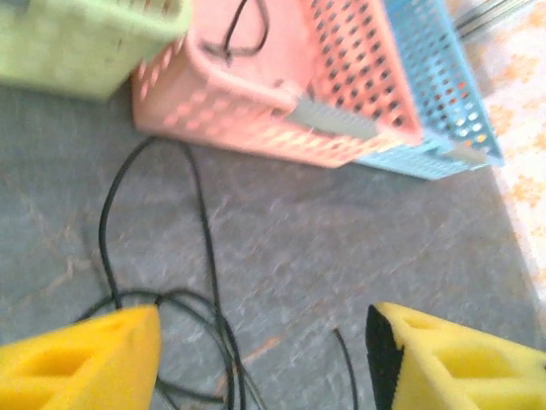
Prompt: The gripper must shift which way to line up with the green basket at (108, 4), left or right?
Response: The green basket at (108, 4)? left.

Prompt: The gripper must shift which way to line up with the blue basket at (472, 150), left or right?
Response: The blue basket at (472, 150)? right.

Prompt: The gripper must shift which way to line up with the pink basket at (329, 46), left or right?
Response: The pink basket at (329, 46)? right.

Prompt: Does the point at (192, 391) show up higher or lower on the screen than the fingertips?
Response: The point at (192, 391) is lower in the shot.

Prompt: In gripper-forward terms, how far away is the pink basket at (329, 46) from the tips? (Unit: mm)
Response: 332 mm along the approach axis.

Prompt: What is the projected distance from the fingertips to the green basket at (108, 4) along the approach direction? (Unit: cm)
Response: Roughly 9 cm.

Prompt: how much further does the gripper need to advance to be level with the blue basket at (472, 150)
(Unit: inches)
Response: 11 in.

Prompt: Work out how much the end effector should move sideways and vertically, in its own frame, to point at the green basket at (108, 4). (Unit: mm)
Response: It's 60 mm left and 68 mm up in the gripper's frame.

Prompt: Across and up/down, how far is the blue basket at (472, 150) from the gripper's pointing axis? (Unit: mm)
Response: Aligning the claw with the blue basket at (472, 150) in gripper coordinates takes 202 mm right and 64 mm down.

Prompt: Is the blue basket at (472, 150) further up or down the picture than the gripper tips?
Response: The blue basket at (472, 150) is further up in the picture.

